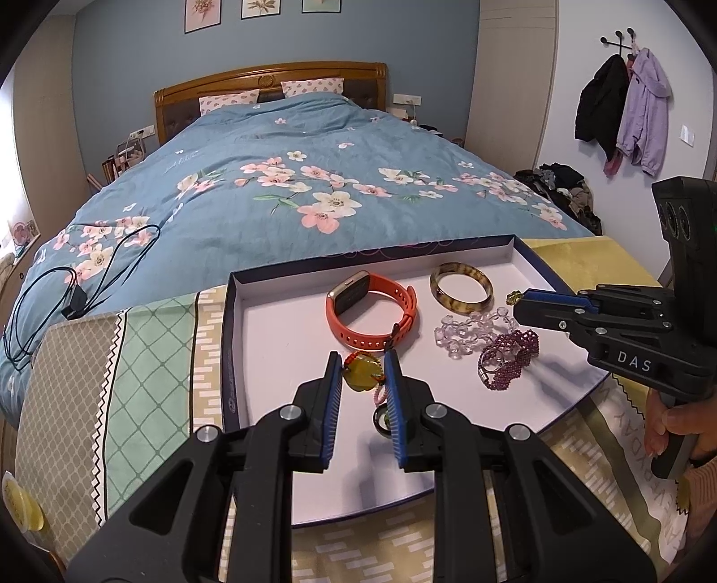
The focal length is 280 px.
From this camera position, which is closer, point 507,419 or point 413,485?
point 413,485

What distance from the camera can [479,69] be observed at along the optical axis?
1687 mm

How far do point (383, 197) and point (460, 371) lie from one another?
45.9cm

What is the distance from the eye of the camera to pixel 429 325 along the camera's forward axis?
21.4 cm

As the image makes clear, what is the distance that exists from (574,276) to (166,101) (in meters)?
2.428

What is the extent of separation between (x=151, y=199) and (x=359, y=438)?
0.874m

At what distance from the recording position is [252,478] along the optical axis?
51mm

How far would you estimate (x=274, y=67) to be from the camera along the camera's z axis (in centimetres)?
143.7

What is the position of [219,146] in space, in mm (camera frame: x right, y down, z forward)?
(-509, -511, 800)

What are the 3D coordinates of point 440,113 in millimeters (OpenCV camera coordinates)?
(700, -1561, 2034)

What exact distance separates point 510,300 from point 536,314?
0.080ft

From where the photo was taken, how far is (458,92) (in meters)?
1.903

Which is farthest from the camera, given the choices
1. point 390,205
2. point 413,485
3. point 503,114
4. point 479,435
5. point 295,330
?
point 503,114

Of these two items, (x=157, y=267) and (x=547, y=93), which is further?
(x=547, y=93)

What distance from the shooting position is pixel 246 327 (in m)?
0.205

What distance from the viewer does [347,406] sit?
16.3cm

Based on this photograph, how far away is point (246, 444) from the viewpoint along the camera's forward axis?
69 millimetres
